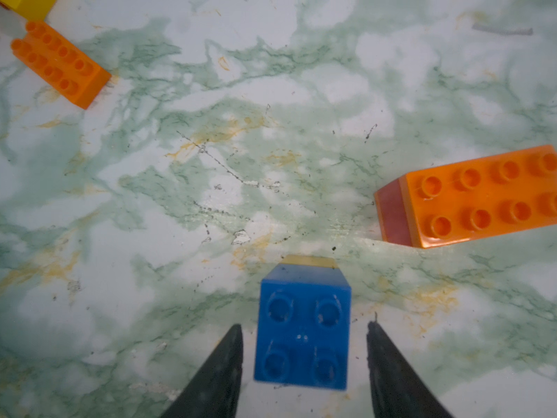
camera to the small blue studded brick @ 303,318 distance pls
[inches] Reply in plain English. It's 3.2 inches away.
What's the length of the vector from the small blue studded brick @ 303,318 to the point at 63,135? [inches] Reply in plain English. They're about 8.6 inches apart.
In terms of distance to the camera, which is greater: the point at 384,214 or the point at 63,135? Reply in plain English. The point at 63,135 is deeper.
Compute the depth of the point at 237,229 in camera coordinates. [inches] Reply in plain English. The camera is 6.5 inches from the point at 237,229.
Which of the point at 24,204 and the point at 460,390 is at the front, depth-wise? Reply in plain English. It looks like the point at 460,390 is nearer.
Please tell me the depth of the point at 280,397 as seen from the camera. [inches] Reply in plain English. Approximately 6.0 inches.
